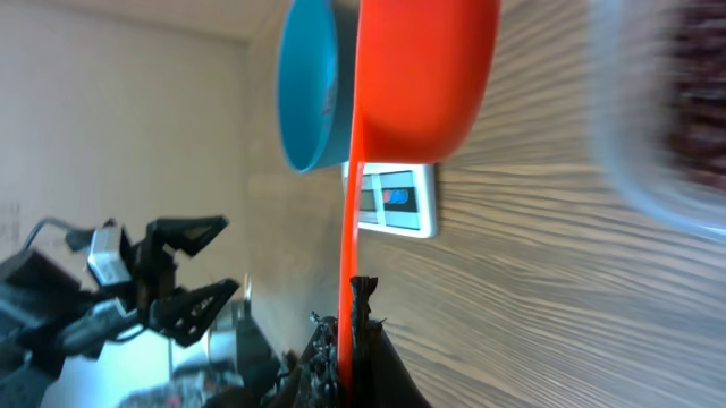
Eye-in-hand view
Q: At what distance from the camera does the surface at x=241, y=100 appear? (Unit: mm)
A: 1072 mm
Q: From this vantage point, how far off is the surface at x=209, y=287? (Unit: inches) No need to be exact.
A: 14 in
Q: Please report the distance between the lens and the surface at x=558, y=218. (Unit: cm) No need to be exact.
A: 23 cm
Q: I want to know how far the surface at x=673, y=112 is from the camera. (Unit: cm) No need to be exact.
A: 14 cm
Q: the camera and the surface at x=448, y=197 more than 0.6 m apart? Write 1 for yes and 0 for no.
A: 0
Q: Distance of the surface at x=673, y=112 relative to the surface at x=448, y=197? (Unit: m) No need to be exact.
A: 0.19 m
